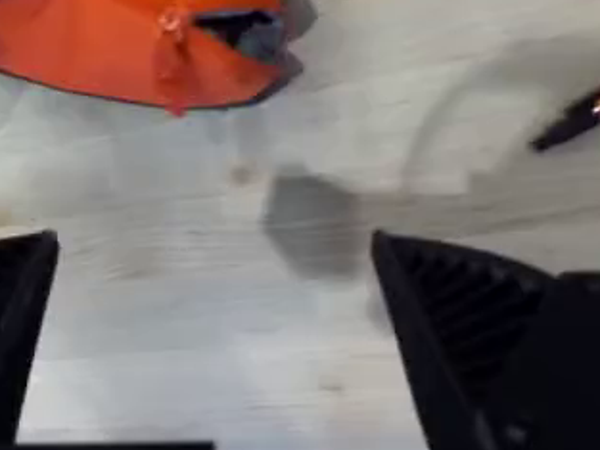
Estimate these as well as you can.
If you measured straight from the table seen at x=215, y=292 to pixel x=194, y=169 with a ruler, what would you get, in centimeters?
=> 7 centimeters.
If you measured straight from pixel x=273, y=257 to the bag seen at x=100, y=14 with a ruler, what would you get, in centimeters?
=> 16 centimeters.
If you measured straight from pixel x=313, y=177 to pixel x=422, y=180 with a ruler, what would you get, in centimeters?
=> 6 centimeters.
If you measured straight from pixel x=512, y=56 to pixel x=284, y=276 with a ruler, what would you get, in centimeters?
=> 17 centimeters.
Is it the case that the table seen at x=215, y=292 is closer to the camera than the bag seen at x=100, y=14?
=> No.
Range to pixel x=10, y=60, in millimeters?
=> 386 millimeters.
